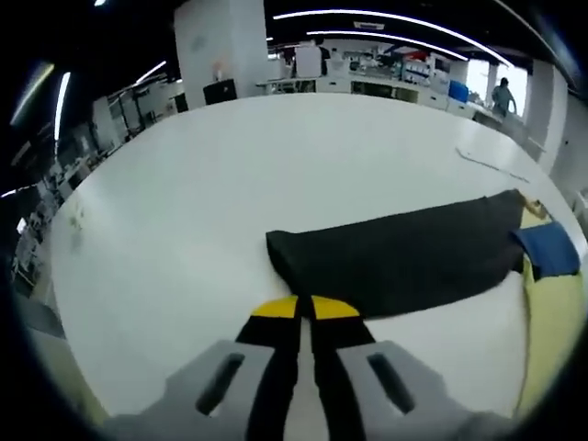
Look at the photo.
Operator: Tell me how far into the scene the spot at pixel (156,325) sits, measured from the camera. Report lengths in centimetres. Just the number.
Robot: 11.9
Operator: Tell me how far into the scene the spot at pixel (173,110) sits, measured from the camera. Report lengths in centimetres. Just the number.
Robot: 327.0
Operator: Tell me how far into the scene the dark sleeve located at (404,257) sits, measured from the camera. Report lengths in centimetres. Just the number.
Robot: 15.6
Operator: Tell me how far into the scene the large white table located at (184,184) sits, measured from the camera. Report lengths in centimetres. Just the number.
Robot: 28.5
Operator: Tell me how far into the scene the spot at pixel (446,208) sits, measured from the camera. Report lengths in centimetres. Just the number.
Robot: 19.8
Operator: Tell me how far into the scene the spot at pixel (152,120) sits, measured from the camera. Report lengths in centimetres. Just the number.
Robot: 335.6
